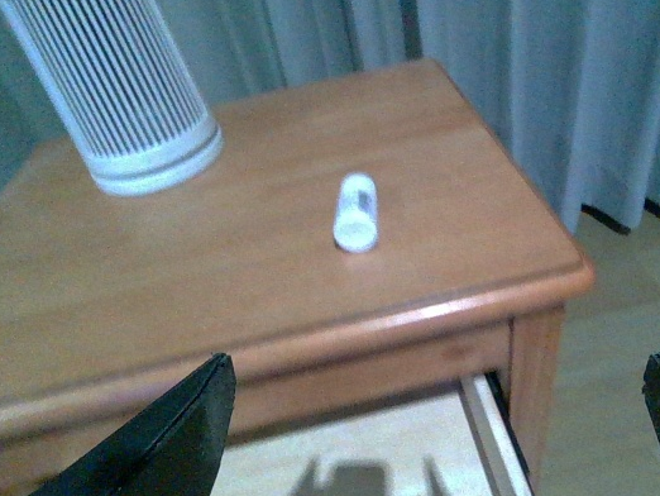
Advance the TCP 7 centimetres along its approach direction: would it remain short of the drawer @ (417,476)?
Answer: Yes
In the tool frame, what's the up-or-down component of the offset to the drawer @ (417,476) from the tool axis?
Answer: Down 27.2 centimetres
